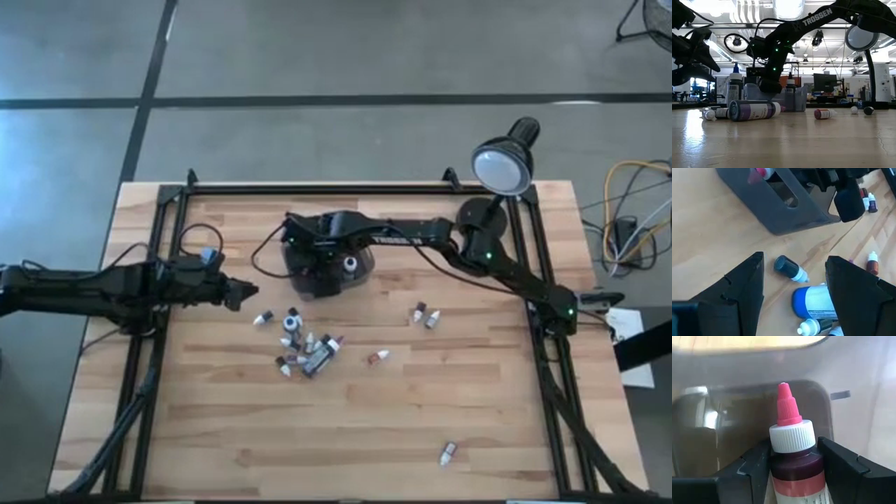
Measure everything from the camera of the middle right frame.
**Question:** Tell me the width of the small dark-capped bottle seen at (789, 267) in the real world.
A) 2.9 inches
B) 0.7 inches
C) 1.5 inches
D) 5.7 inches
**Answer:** B) 0.7 inches

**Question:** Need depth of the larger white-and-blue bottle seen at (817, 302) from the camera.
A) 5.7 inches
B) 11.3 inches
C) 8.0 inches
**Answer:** C) 8.0 inches

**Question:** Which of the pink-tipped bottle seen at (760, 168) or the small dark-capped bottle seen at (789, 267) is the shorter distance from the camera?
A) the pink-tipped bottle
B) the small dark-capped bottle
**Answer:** A) the pink-tipped bottle

